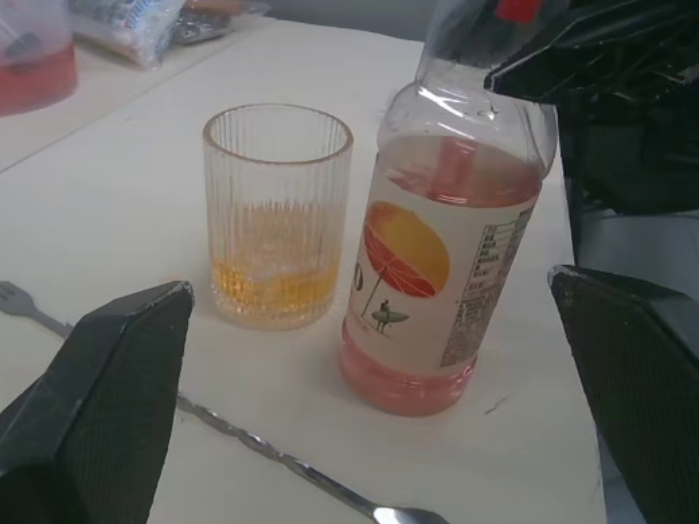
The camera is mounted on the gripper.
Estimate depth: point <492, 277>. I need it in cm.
The range from the camera to point <492, 277> is 19.7 cm.
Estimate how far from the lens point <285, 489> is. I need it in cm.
The z-distance from the camera to point <285, 489> is 20.1 cm.
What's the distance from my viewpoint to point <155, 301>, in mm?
In camera coordinates, point <155, 301> has a depth of 83 mm.
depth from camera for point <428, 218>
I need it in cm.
Seen from the camera, point <428, 218> lies at a depth of 18.2 cm.
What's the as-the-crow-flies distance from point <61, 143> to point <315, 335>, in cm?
Measured in 3D, the distance from point <61, 143> to point <315, 335> is 27.5 cm.
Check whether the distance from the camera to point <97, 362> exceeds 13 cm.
No
